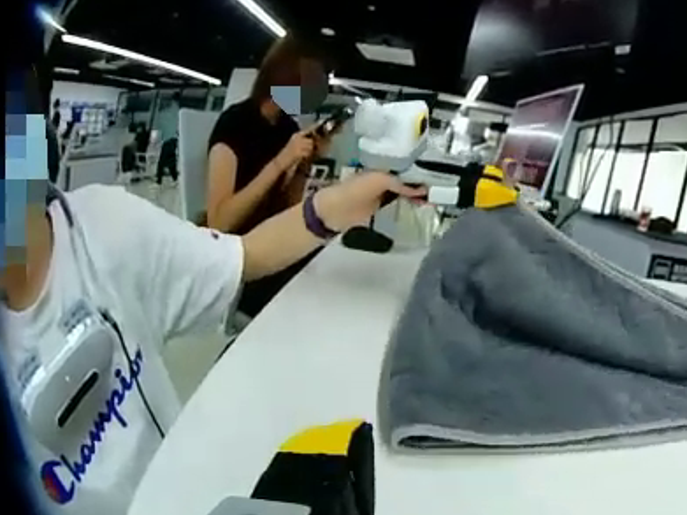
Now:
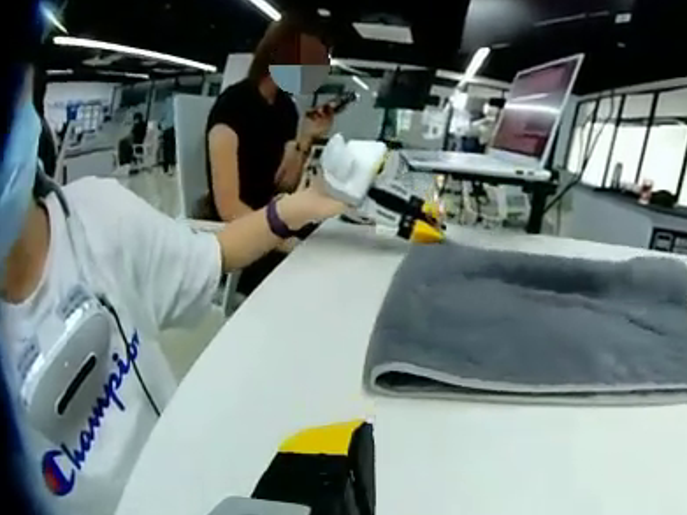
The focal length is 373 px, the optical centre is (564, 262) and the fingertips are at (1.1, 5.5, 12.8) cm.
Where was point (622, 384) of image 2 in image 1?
[639, 422]
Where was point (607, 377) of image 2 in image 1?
[624, 416]
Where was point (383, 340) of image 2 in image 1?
[400, 388]
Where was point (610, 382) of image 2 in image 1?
[627, 422]
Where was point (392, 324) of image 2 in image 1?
[407, 366]
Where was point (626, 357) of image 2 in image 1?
[639, 394]
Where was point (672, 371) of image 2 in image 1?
[682, 406]
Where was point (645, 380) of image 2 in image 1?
[660, 417]
